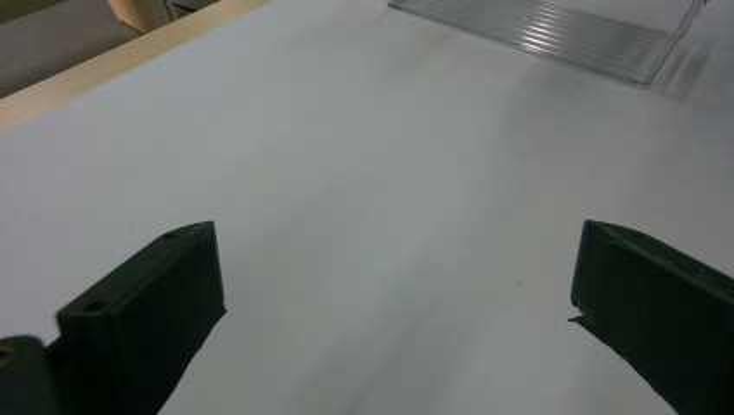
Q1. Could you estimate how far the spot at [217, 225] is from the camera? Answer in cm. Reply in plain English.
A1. Looks like 22.2 centimeters.

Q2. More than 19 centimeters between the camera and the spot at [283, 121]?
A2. Yes

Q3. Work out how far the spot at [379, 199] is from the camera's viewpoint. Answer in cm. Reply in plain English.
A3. Roughly 23.2 centimeters from the viewpoint.

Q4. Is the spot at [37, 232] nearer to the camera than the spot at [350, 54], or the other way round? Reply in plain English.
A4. It's the spot at [37, 232].

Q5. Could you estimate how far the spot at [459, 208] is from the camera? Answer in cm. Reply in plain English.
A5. Estimated at 22.6 centimeters.

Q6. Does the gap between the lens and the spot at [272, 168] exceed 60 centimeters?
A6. No

